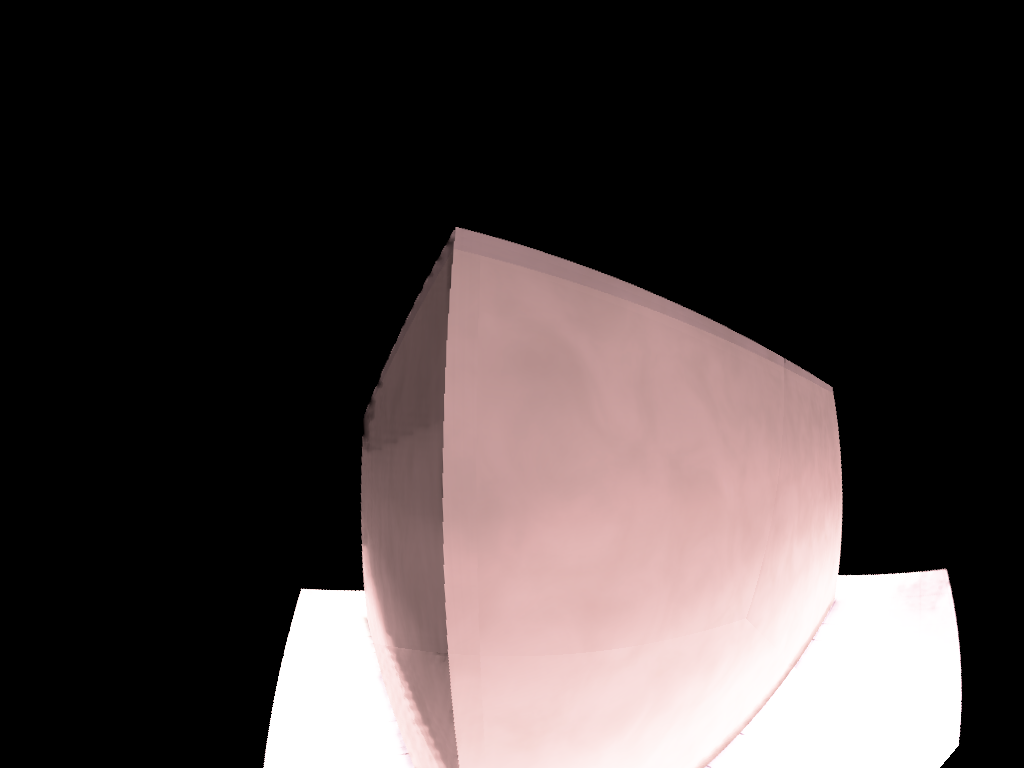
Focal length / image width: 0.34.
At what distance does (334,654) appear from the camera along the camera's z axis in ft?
7.906

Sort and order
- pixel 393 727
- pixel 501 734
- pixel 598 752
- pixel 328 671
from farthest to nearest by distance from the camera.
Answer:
pixel 328 671, pixel 393 727, pixel 598 752, pixel 501 734

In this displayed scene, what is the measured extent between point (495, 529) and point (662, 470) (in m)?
0.625

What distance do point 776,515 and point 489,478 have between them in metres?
1.805

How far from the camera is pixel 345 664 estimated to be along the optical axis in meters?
2.275

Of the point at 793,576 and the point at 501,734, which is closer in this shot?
the point at 501,734

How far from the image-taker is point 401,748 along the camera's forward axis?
1.295 m

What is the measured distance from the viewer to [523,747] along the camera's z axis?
61.2 cm

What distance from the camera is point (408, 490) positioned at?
1081 millimetres

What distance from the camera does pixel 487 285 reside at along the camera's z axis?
903 millimetres

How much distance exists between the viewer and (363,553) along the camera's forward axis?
3.458 meters

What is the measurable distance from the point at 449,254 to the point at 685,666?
174.6 cm

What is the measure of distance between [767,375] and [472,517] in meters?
1.945

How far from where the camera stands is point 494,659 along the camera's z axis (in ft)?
2.197

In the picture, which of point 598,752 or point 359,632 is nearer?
point 598,752

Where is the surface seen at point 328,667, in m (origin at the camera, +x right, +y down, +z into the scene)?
(-1.718, 2.654, 2.146)

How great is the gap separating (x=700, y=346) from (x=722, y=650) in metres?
1.456

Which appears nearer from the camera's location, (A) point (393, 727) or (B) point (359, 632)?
(A) point (393, 727)

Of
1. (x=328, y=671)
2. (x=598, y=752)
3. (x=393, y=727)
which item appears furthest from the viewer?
(x=328, y=671)

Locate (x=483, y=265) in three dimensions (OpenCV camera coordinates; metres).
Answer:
(-0.078, -0.326, 0.913)

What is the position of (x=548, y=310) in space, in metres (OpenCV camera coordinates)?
(0.105, -0.212, 0.981)

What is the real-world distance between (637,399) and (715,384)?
0.564 meters

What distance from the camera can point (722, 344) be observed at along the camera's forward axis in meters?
1.467
